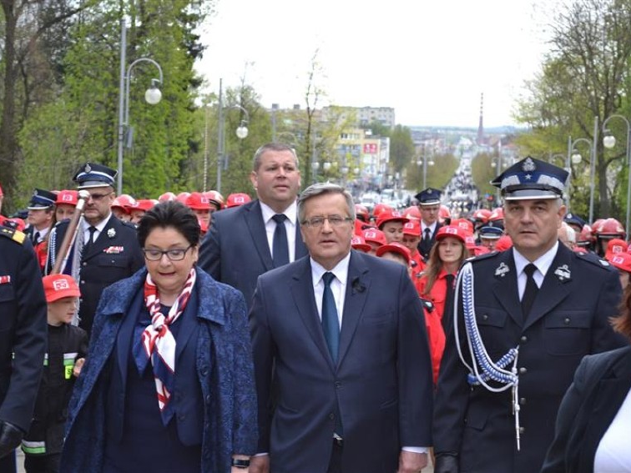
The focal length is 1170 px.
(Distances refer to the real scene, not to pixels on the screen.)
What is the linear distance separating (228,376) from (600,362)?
193cm

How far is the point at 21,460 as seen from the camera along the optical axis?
412 inches

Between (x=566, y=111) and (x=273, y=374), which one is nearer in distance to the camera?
(x=273, y=374)

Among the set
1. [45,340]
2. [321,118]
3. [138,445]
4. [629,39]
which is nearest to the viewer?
[138,445]

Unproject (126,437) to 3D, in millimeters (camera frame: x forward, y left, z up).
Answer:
(5169, 838, -892)

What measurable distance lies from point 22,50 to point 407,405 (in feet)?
101

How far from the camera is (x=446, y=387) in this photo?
569 centimetres

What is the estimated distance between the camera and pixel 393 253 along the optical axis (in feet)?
32.9

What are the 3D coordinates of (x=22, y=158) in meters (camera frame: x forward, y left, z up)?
(33.86, 8.53, 2.28)

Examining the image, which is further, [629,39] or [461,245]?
[629,39]

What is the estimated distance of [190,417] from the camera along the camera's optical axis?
5153mm

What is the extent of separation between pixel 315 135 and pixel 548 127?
42.0ft

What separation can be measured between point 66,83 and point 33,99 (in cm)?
862

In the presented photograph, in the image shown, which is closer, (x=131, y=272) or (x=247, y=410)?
(x=247, y=410)

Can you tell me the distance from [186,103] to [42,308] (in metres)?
35.5

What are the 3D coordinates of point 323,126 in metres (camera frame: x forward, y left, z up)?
(59.17, -0.40, 5.58)

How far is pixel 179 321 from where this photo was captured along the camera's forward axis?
5270 mm

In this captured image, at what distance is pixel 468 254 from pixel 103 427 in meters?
6.36

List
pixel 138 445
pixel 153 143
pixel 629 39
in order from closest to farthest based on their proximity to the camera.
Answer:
pixel 138 445 → pixel 153 143 → pixel 629 39

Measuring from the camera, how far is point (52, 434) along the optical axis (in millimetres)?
7806

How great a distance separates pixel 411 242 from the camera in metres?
13.3

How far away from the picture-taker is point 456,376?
5689 millimetres

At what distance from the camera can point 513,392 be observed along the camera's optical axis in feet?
18.0
